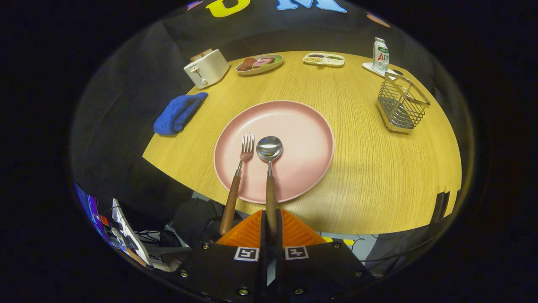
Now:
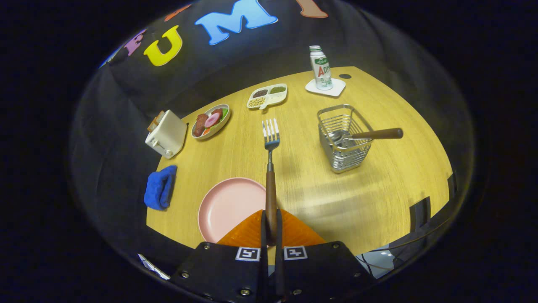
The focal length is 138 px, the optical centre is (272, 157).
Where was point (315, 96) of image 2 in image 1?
[370, 73]
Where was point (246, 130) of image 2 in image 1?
[300, 76]
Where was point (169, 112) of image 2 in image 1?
[217, 50]
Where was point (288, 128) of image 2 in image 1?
[344, 84]
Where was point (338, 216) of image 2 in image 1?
[388, 171]
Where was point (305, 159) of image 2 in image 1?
[361, 110]
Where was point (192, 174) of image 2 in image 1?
[223, 102]
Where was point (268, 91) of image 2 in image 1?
[325, 56]
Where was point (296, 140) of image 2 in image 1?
[352, 94]
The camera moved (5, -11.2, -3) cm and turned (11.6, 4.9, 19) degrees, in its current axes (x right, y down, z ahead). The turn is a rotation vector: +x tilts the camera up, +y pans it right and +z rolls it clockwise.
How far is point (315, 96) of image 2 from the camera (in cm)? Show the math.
Same point in image 1: (370, 73)
Lens distortion: too large to triangulate
Estimated depth ≈ 39.5 cm
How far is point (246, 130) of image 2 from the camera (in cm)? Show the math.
Same point in image 1: (300, 76)
Lens distortion: too large to triangulate
Estimated depth ≈ 41.2 cm
